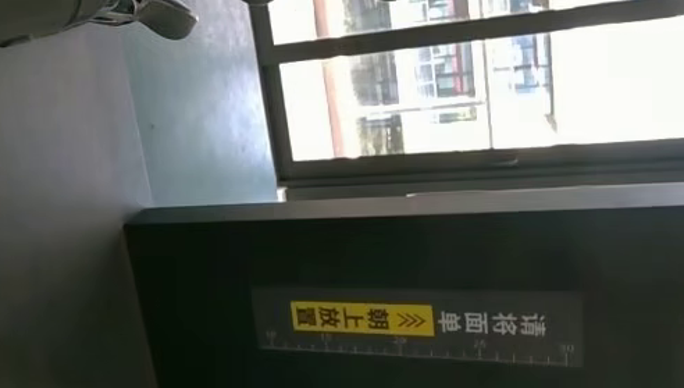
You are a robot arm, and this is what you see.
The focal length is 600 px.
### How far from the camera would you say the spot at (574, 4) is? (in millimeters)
About 1844 millimeters

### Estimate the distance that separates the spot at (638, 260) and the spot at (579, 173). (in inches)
About 68.4 inches

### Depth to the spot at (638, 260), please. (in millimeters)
About 331 millimeters

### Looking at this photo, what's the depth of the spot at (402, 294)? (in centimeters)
About 36.5 centimeters

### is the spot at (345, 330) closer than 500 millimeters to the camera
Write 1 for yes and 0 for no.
1

